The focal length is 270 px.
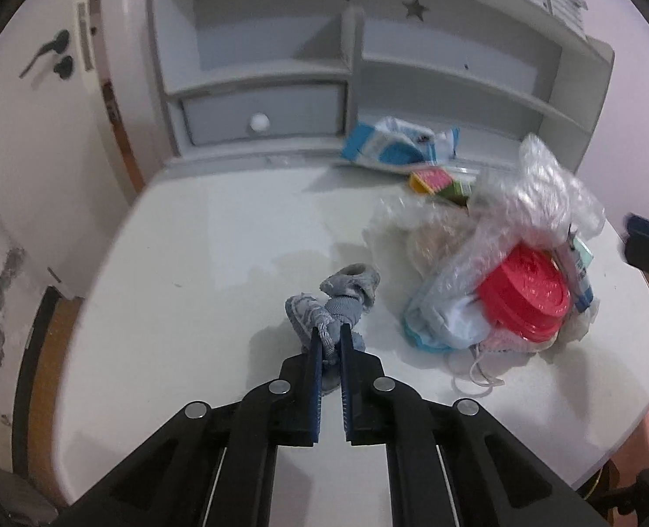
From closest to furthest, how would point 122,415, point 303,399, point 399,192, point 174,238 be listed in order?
point 303,399 < point 122,415 < point 174,238 < point 399,192

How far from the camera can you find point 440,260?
14.6 centimetres

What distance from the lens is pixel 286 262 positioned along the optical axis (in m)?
0.206

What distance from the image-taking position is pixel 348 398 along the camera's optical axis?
7.7 cm

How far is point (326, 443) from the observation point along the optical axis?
124 mm

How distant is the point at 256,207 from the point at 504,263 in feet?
0.704

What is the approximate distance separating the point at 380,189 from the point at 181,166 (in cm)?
26.0

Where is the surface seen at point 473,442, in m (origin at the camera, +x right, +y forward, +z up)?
(0.038, 0.049, -0.046)

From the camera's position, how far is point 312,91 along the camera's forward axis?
0.288 m

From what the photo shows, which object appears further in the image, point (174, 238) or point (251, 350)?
point (174, 238)

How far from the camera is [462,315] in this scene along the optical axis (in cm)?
14.1

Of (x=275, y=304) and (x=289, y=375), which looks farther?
(x=275, y=304)

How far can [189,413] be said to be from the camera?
63mm

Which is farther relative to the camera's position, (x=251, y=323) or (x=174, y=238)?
(x=174, y=238)

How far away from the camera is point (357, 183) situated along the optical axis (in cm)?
27.9

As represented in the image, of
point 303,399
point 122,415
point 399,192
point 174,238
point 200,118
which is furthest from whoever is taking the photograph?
point 200,118

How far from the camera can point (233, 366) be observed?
6.00 inches

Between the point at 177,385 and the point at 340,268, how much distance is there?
14.4 centimetres

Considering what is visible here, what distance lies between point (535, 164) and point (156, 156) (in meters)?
0.630

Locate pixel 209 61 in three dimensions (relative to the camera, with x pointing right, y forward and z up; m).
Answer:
(-0.194, 0.327, 0.342)

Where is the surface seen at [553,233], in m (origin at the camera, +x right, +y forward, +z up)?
(0.147, 0.125, 0.020)

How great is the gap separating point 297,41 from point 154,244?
14.71 inches

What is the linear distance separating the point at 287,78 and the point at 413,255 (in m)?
0.262
